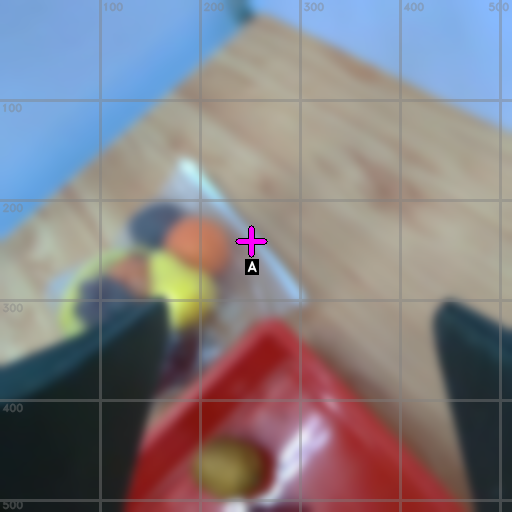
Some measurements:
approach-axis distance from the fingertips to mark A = 305 mm
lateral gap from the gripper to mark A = left 61 mm
